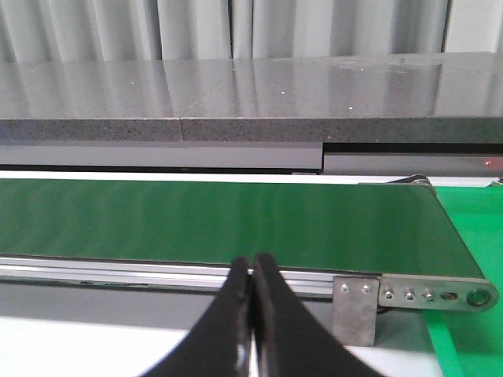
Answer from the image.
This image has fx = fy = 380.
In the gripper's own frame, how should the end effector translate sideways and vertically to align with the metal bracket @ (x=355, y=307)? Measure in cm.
right: 7.9 centimetres, down: 12.5 centimetres
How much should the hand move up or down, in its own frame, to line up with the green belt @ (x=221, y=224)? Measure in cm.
down: 9.5 centimetres
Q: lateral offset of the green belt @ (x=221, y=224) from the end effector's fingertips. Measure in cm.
left: 2.9 centimetres
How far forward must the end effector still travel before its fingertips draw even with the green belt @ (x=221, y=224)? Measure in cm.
22.6 centimetres
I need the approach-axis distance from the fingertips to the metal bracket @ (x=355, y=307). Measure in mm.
145 millimetres
